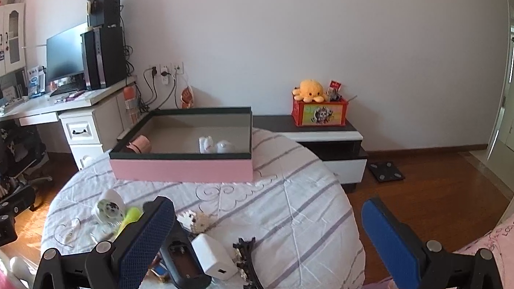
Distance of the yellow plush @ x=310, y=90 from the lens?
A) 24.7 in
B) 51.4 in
B)
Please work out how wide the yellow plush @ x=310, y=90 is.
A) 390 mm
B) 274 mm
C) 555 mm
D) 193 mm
D)
